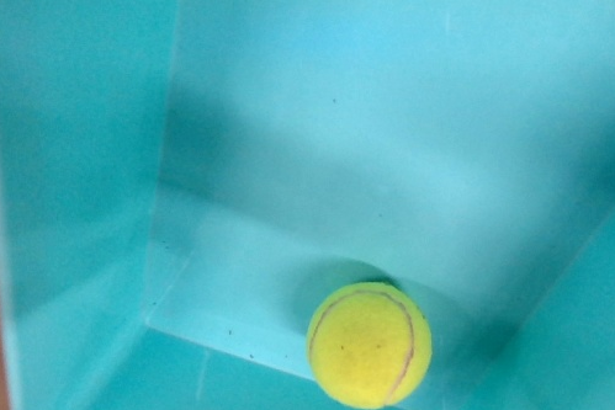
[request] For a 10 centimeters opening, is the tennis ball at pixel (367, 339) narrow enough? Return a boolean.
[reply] True
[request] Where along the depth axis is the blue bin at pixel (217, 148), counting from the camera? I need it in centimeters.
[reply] Roughly 22.1 centimeters.
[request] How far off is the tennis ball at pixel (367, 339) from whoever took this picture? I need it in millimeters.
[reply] Roughly 218 millimeters.
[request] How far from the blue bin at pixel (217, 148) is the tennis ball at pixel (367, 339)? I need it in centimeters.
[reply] Roughly 11.3 centimeters.
